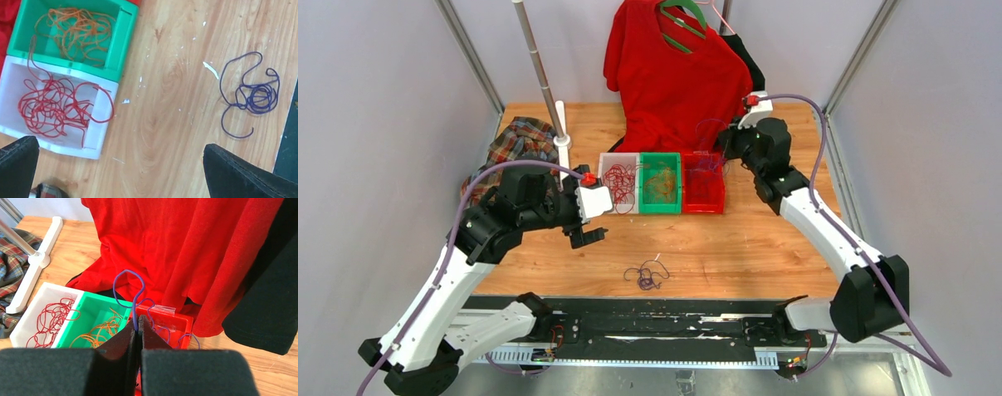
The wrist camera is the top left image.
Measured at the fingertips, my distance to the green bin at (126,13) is thirty-three centimetres.
